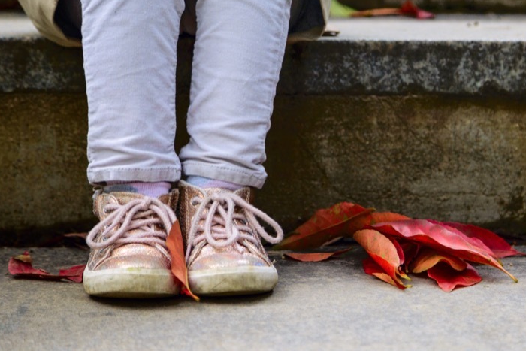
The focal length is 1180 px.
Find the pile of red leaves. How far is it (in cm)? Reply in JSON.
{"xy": [403, 246], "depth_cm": 94.6}
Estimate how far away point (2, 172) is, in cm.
102.3
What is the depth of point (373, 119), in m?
1.035
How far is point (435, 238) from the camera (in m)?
0.913
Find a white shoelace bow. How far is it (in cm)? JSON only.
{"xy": [228, 223], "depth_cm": 88.4}
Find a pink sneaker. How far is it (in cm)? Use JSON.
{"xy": [225, 241], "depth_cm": 87.1}
